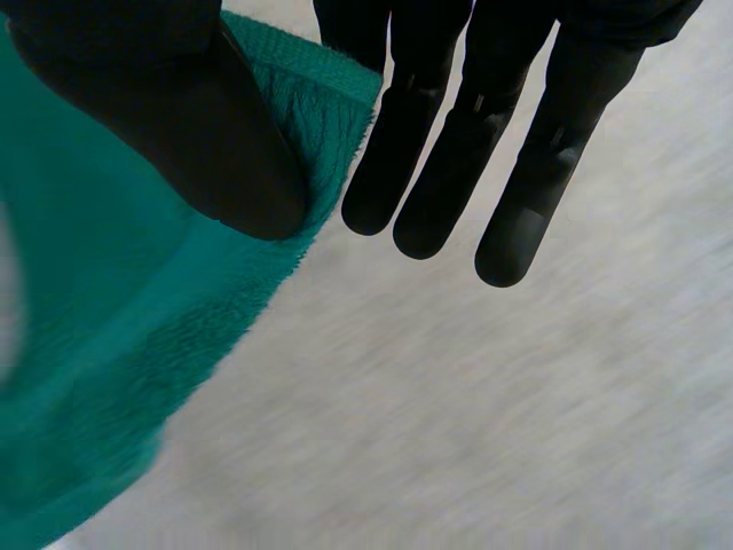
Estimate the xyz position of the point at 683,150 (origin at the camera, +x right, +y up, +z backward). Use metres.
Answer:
(0.389, 0.146, -0.542)

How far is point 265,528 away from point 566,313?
0.404 m

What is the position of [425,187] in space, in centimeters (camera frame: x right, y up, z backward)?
(1.8, 2.4, -13.1)

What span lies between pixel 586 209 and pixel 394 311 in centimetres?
25.9

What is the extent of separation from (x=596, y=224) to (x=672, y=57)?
250mm

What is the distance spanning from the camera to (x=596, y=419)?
492mm

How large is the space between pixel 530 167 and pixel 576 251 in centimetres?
45.5

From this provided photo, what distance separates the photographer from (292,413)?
1.622 feet

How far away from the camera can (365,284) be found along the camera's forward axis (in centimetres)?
52.4

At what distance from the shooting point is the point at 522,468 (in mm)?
484

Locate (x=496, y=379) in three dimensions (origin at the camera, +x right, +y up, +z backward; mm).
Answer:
(149, -121, -501)

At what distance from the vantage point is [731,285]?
0.513 metres

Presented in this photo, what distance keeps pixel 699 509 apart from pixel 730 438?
8.3cm

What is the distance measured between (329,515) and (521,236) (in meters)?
0.454

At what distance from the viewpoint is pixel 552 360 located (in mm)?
503

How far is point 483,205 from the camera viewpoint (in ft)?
1.762

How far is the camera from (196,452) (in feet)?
1.585

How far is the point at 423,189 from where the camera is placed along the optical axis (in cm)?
13.1
